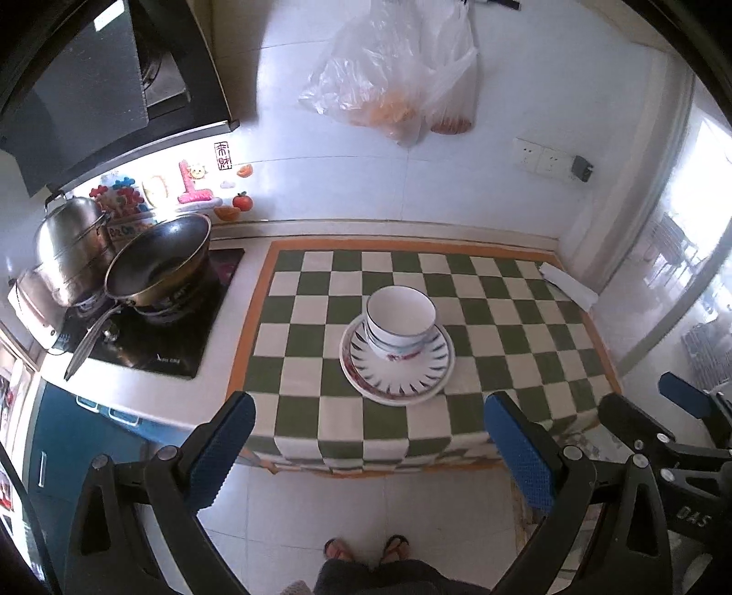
Euclidean distance the point at <609, 360> to the stacked dishes at <397, 357>:
58.5 centimeters
Euclidean distance the point at <466, 338> to the checkered counter at <503, 348>:
8.7 centimeters
the stacked dishes at <397, 357> or the checkered counter at <503, 348> in front:
the stacked dishes
farther from lens, the point at <336, 481> or the point at <391, 317>:
the point at <336, 481>
